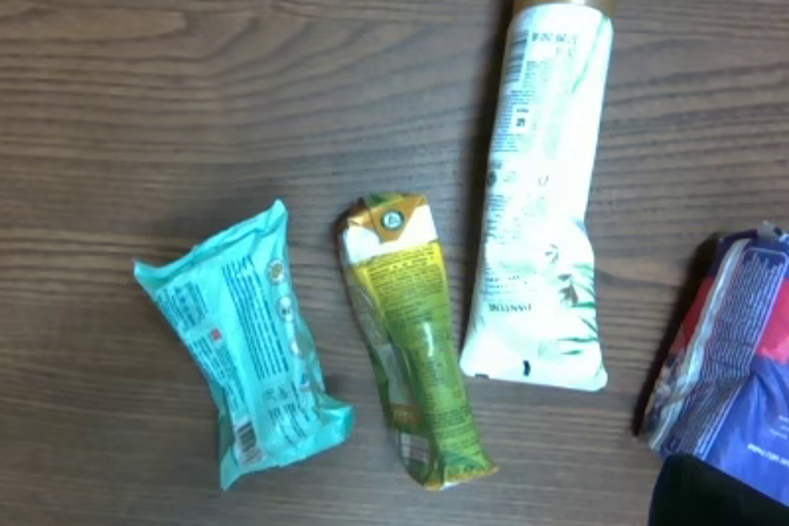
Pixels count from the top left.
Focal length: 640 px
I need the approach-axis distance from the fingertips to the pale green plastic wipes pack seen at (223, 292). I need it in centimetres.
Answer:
21.0
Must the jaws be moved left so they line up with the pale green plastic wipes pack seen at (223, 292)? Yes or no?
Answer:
yes
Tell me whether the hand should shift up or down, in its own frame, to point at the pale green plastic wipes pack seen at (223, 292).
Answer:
down
